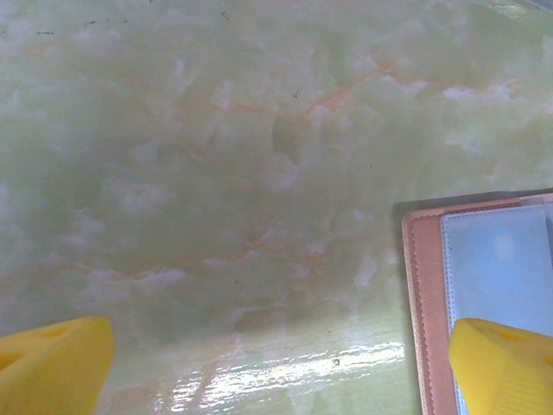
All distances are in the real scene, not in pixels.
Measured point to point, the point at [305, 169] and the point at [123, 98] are 0.08 m apart.
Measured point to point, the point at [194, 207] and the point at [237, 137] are 0.03 m apart.
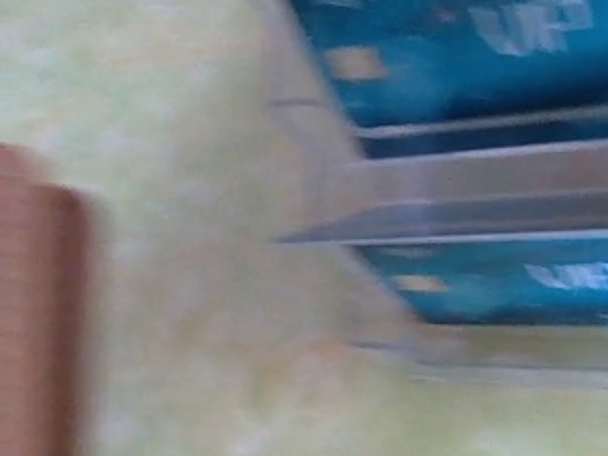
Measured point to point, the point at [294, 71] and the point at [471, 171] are 0.09 m apart.
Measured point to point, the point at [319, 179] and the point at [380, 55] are 0.10 m apart.
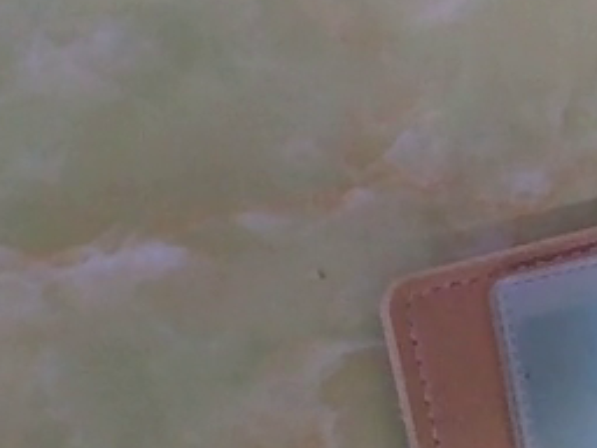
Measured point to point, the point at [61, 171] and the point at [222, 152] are 0.02 m apart.
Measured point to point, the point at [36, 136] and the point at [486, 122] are 0.07 m apart.
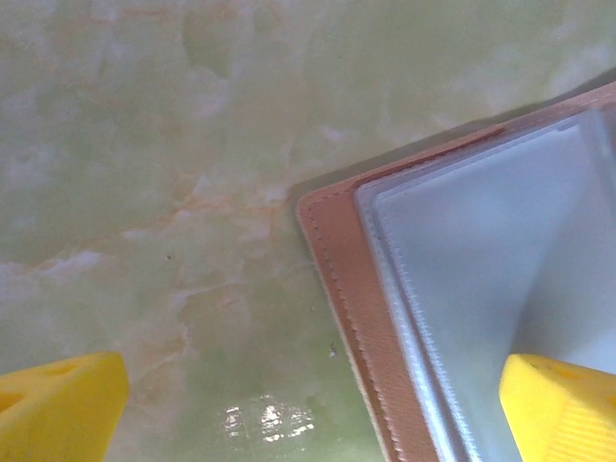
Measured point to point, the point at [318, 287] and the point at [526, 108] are 0.08 m apart.
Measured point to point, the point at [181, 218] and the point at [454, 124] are 0.08 m apart.
